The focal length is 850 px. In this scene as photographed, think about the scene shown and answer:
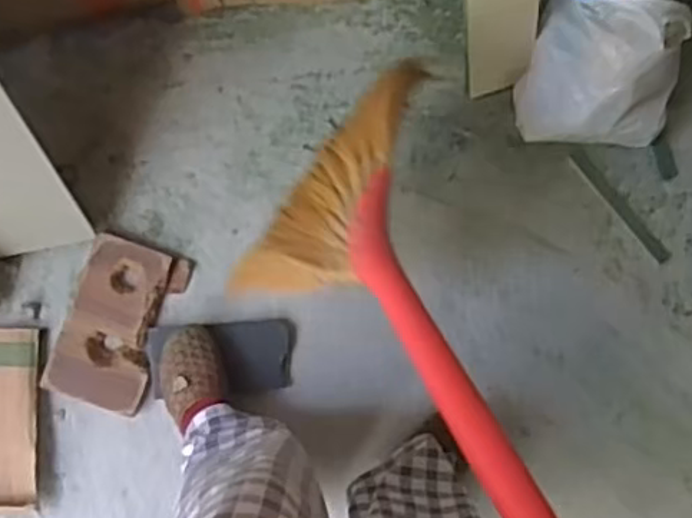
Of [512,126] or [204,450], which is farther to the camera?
[512,126]

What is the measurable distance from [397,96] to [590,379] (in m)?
0.506

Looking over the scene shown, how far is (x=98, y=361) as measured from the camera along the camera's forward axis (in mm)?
1174

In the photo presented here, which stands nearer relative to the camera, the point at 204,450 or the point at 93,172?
the point at 204,450

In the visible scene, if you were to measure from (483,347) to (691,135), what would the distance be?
0.435 metres

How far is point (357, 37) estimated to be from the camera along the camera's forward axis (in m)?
1.197

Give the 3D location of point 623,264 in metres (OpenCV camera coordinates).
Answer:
(0.393, 0.007, 1.166)

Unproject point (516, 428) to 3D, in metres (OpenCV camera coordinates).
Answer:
(0.237, 0.237, 1.155)

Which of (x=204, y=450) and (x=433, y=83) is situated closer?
(x=204, y=450)

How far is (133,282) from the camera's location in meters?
1.176

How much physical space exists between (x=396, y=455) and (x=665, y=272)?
1.507 feet

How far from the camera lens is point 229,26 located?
1224mm

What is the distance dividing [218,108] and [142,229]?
0.647ft

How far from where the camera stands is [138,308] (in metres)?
1.174

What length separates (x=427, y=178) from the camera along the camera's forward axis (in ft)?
3.851

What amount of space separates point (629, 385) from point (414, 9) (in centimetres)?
61.0

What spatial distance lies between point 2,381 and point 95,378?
124 millimetres

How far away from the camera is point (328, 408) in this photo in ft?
3.827

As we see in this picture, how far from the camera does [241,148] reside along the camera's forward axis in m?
1.201

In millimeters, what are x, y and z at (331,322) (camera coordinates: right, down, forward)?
(-19, 89, 1183)

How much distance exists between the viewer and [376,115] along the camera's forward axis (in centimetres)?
90.6
